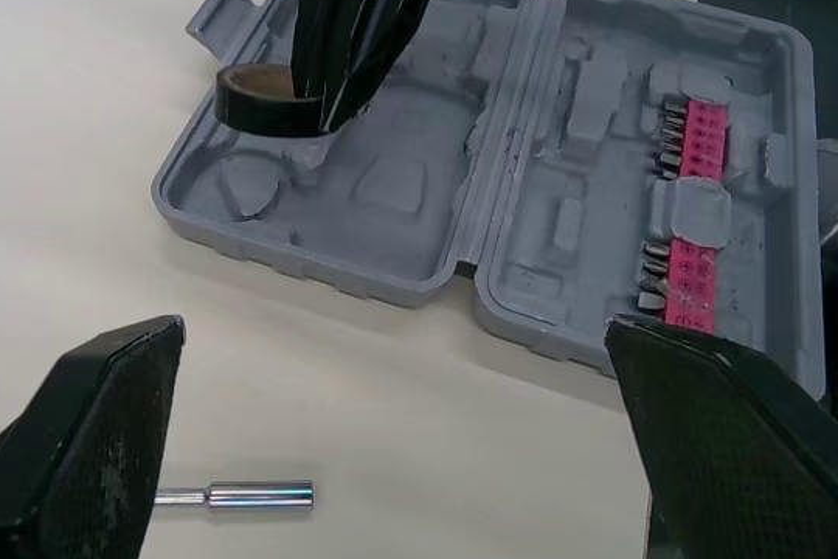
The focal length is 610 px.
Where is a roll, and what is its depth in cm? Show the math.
Position in the image: (256, 103)
Endpoints: (216, 97), (322, 102)
Size in pixels = sqrt((322 - 216)^2 + (102 - 97)^2) = 106 px
Real size ≈ 3.2 cm
Distance = focal length * real size / size in pixels = 610 * 3.2 / 106 = 18.4 cm
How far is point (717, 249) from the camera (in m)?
0.225
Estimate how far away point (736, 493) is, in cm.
6.9
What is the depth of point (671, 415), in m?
0.083
